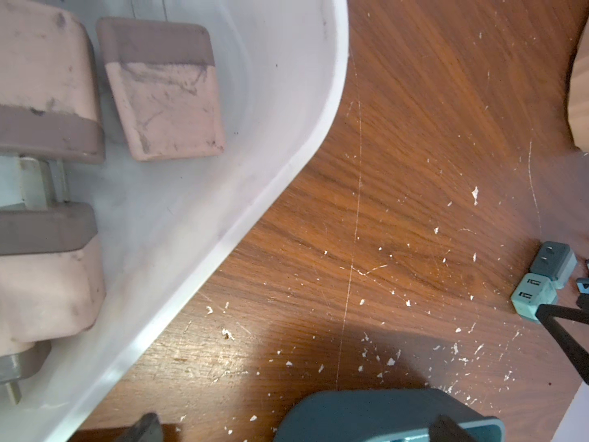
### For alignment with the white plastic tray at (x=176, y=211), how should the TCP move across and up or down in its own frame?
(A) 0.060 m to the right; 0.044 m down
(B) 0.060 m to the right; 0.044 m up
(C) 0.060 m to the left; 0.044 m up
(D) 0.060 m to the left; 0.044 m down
C

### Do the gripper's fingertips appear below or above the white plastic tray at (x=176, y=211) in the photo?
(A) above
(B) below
B

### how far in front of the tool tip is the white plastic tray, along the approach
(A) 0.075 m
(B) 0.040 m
A

